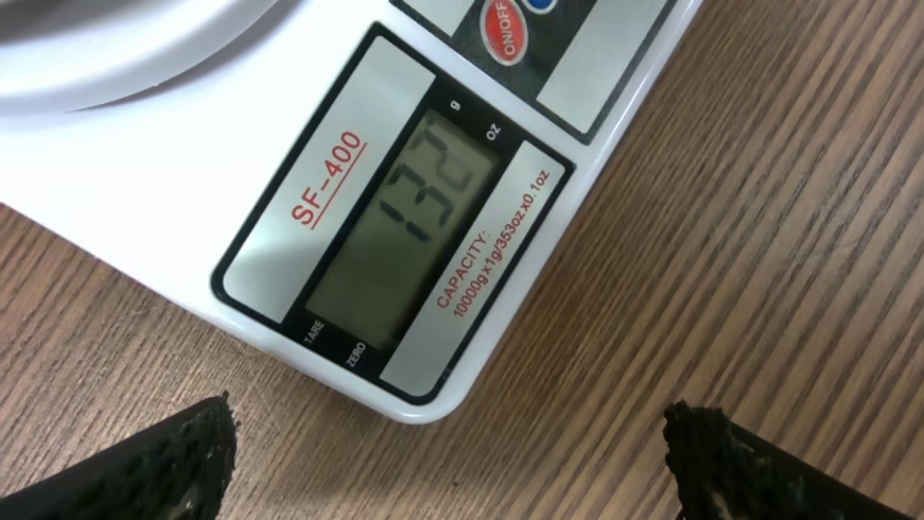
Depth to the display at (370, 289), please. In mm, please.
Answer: Roughly 104 millimetres.
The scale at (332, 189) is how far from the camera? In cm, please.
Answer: Roughly 10.1 centimetres.
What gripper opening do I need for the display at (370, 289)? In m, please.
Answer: Roughly 0.020 metres.
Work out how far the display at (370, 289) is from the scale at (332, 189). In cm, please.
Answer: Roughly 2.3 centimetres.
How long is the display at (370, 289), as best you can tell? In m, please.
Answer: Roughly 0.051 metres.
